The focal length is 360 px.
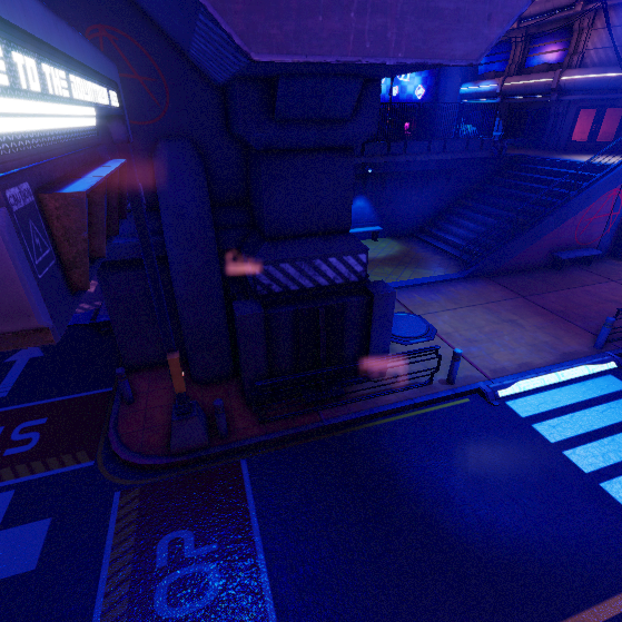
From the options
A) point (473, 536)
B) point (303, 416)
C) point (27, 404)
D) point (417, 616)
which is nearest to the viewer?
point (417, 616)

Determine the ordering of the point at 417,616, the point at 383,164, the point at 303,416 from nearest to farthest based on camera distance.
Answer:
1. the point at 417,616
2. the point at 303,416
3. the point at 383,164

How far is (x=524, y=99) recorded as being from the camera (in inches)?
1032

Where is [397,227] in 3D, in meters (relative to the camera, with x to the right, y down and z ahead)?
(5.18, -5.01, 21.43)

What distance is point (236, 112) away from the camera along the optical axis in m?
6.89

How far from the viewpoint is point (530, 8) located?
24.5m

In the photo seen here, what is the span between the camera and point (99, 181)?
2.13 m

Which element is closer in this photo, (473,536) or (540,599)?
(540,599)

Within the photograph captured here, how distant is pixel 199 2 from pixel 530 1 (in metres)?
4.31

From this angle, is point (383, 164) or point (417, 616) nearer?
point (417, 616)

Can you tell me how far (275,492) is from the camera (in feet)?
23.9

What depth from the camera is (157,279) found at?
6.33 metres

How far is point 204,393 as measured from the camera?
31.5 feet

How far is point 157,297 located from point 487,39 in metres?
6.44

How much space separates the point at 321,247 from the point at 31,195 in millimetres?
7113

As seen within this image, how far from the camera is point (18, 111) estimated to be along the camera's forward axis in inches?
70.6

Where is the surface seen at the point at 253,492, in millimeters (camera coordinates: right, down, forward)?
(-1195, 3715, 7296)

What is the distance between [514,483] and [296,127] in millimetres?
8558

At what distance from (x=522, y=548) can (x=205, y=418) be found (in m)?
6.79

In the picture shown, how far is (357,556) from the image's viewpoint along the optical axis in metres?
6.25

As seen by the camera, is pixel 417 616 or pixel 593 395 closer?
pixel 417 616

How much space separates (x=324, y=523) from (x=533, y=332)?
32.1 ft

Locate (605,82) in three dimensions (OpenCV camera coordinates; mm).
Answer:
(17736, -13756, 21768)
